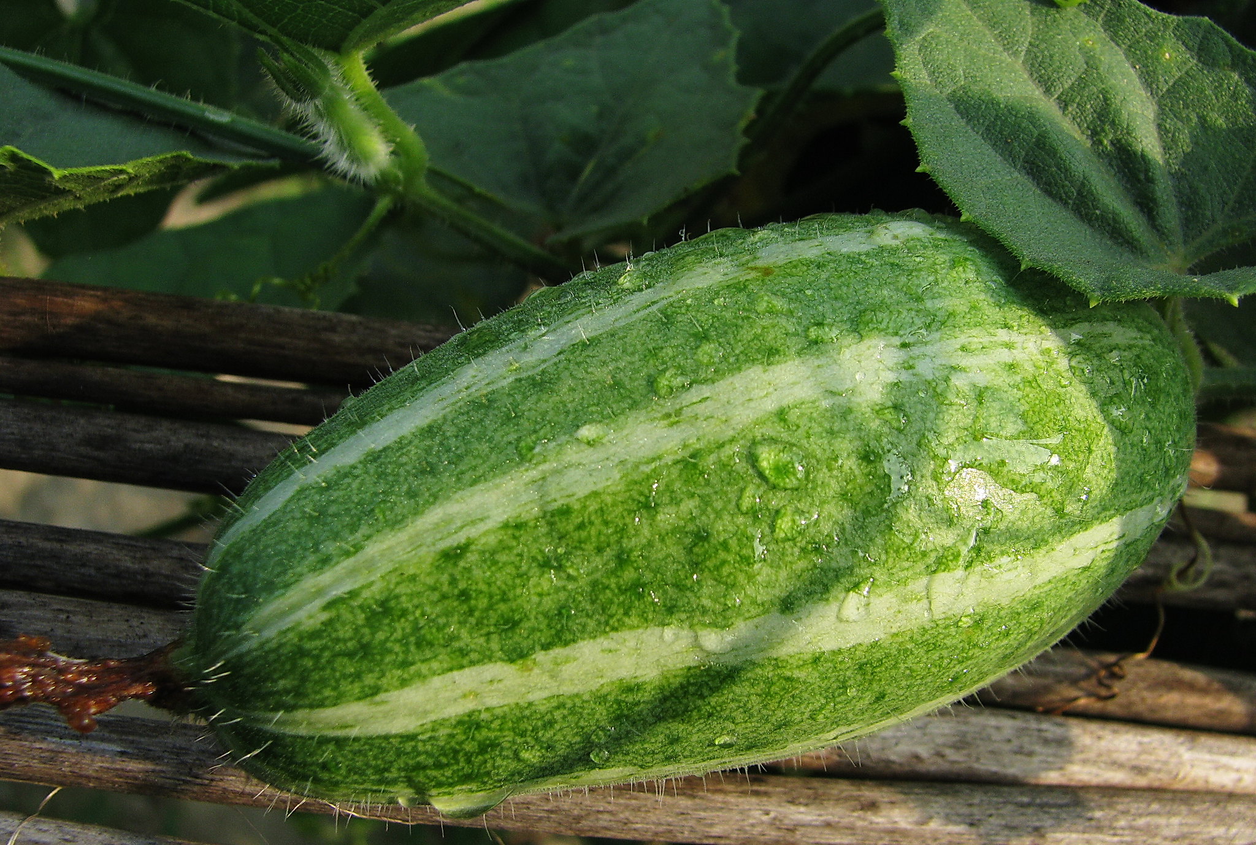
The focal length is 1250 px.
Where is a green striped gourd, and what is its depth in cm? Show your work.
Position in the image: (692, 516)
Edge pixels: (187, 667), (1182, 372)
Span in pixels = √((1182 − 187)² + (667 − 372)²) = 1038 px
Real span ≈ 8.8 cm
Distance from the camera = focal length × real span ÷ span in pixels = 1250 × 8.8 ÷ 1038 = 10.6 cm
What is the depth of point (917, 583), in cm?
10.5
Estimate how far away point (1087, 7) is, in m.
0.13
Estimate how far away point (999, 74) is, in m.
0.12
